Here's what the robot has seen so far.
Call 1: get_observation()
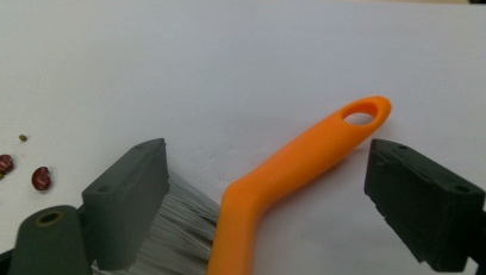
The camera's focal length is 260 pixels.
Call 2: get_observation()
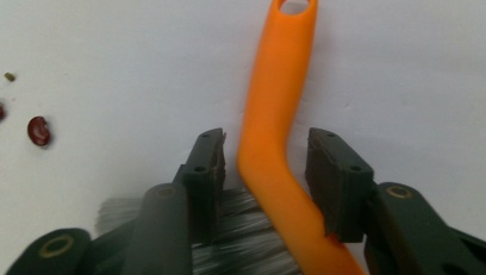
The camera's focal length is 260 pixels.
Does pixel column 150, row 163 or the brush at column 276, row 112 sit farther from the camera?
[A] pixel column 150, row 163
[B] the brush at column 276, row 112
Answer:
A
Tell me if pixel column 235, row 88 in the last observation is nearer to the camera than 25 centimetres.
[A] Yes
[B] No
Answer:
A
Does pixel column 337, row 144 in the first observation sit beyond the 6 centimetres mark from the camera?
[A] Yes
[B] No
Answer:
A
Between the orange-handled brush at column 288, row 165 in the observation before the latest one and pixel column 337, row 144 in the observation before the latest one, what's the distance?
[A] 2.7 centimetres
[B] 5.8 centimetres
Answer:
A
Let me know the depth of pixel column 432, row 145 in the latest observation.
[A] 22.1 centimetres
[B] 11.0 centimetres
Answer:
B
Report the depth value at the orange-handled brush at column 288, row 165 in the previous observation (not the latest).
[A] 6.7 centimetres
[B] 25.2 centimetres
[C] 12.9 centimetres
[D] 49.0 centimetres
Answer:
C
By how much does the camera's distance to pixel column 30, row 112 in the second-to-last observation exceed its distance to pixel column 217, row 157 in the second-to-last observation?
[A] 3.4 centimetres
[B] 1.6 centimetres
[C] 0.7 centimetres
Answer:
A
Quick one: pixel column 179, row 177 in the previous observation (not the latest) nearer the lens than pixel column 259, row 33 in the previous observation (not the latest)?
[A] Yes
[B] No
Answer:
A
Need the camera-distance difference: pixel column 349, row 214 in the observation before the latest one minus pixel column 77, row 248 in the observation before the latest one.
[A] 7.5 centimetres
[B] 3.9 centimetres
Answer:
A
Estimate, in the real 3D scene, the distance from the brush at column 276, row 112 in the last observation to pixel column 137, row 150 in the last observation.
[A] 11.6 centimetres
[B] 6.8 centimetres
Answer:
B
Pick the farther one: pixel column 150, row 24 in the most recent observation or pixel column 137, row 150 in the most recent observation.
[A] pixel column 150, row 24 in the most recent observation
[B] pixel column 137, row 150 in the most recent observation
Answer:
A
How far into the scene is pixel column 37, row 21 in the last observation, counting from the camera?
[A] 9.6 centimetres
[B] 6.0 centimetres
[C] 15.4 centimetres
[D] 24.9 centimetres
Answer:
C
